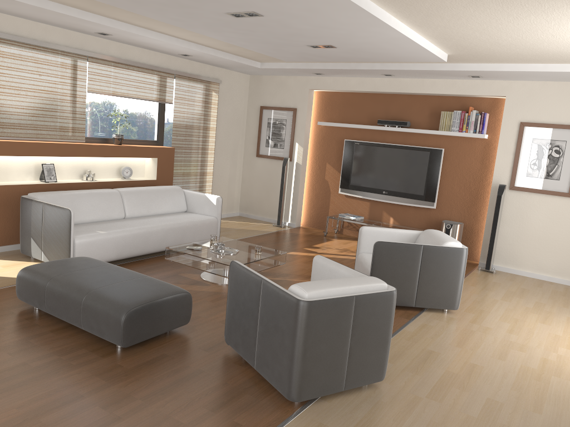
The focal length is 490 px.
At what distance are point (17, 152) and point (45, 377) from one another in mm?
3298

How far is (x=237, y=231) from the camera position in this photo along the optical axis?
25.2 feet

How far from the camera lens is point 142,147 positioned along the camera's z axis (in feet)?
22.3

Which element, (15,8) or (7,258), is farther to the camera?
(7,258)

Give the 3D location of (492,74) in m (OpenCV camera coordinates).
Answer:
(2.55, -1.71, 6.04)

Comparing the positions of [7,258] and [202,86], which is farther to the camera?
[202,86]

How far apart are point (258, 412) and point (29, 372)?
141 cm

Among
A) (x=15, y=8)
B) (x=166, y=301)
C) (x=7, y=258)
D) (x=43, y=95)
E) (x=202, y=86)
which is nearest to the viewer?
(x=166, y=301)

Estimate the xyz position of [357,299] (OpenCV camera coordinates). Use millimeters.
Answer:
(429, 512, 2919)

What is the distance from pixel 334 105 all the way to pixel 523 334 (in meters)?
4.85

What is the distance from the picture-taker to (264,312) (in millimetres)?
3047

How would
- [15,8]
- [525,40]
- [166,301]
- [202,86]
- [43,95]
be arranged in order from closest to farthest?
[166,301]
[525,40]
[15,8]
[43,95]
[202,86]

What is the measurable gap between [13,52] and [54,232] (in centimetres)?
203

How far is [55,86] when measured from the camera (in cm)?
569

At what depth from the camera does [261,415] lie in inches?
108

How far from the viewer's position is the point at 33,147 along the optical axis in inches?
217

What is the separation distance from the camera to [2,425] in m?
2.46

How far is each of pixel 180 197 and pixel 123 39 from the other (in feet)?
6.91

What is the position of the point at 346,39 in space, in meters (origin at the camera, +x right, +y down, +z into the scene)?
(0.60, -1.69, 4.79)

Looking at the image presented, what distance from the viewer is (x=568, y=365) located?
3.81 meters

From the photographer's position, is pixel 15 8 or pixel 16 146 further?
pixel 16 146

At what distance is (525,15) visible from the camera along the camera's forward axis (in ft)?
12.1

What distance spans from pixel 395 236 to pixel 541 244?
2.41m
